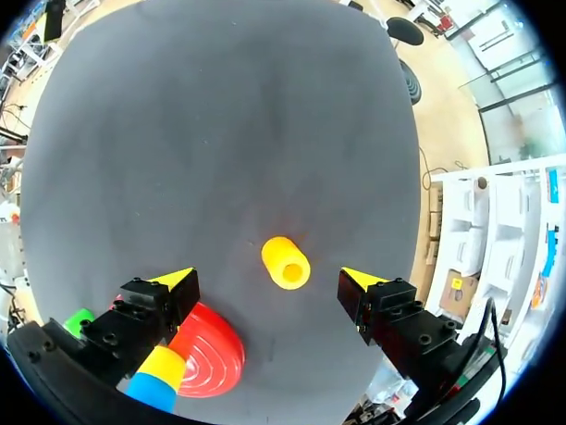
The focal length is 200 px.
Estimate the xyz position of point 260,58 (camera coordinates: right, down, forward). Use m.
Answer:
(-0.023, -0.169, 0.166)

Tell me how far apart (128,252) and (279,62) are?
0.857 ft

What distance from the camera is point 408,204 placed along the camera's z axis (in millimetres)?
201

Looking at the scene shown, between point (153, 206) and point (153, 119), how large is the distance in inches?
3.51

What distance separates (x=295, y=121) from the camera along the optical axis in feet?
0.58

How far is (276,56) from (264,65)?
0.073 feet

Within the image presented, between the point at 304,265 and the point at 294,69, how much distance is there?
0.20 metres

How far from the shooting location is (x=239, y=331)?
17.4cm

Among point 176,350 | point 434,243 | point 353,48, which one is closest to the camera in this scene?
point 176,350

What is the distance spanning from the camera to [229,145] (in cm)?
16.6

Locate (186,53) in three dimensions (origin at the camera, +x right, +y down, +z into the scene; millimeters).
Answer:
(-112, -186, 151)

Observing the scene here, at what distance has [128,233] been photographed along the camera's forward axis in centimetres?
15.1

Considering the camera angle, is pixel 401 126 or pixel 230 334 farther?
pixel 401 126

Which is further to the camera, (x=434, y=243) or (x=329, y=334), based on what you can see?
(x=434, y=243)

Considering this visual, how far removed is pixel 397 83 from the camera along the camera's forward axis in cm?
19.7

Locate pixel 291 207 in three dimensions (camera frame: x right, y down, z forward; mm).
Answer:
(8, -4, 178)

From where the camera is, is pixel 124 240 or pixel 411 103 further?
pixel 411 103

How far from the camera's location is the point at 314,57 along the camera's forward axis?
17.7cm

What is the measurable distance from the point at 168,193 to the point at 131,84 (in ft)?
0.50

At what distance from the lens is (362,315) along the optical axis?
75mm

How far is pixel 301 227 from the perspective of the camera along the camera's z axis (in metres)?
0.18

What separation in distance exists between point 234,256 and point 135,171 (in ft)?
0.43

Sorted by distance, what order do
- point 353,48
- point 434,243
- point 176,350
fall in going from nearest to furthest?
point 176,350 → point 353,48 → point 434,243
